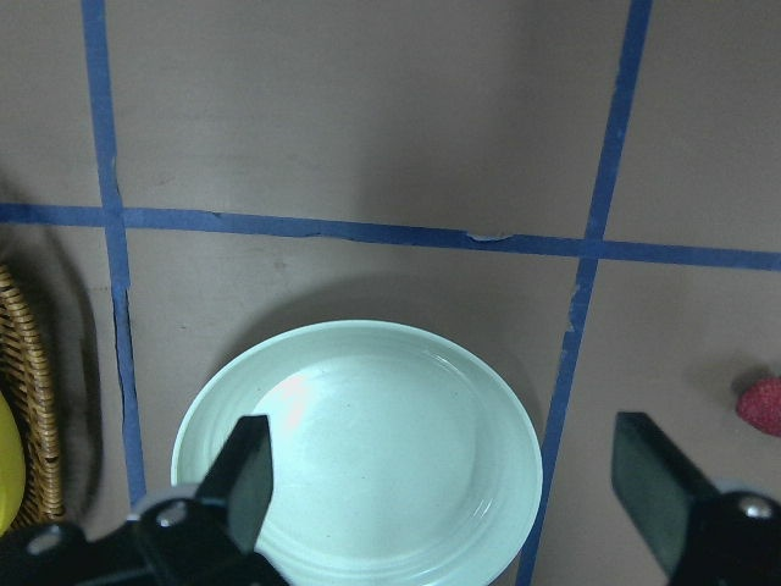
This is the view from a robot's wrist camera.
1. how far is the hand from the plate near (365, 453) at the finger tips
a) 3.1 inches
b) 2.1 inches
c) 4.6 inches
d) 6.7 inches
d) 6.7 inches
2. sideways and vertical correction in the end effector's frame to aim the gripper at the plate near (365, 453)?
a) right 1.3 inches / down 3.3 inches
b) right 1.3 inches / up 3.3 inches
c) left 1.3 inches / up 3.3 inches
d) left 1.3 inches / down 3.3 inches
d) left 1.3 inches / down 3.3 inches
